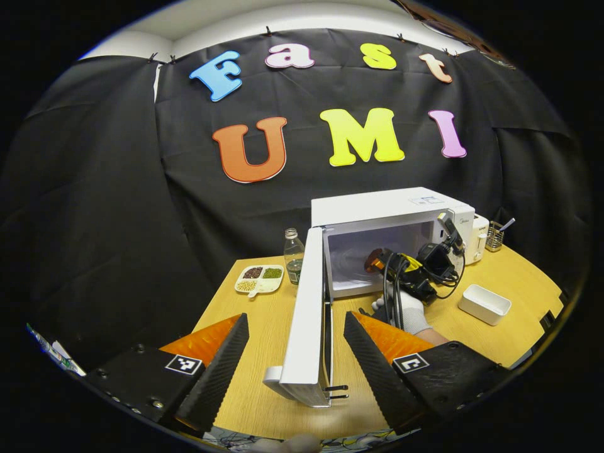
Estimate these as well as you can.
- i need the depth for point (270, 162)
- roughly 0.758 m
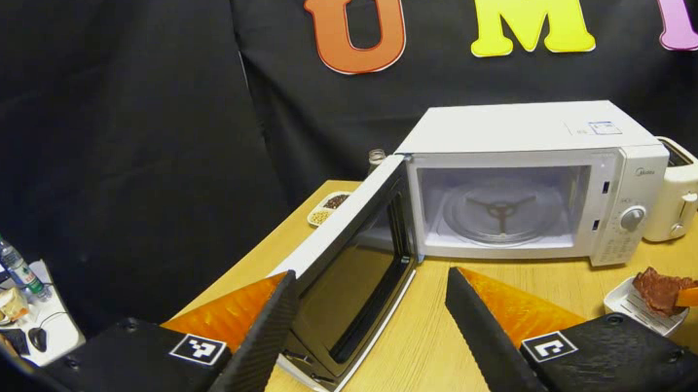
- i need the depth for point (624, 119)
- roughly 0.352 m
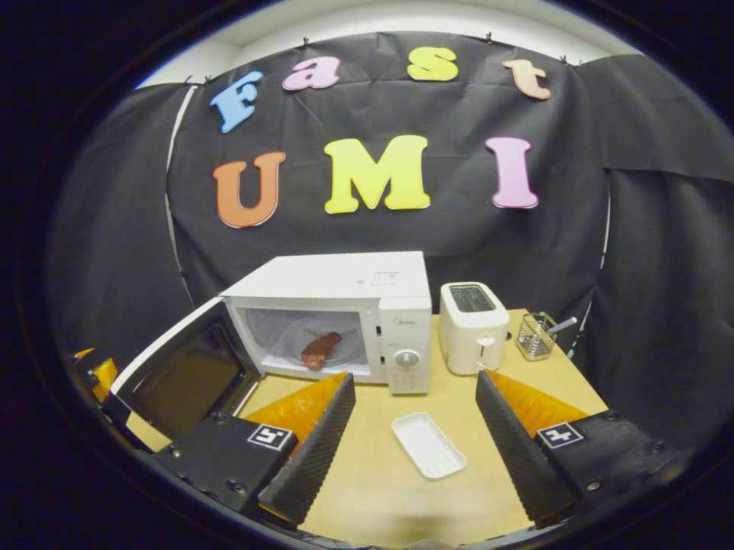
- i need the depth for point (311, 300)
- roughly 0.414 m
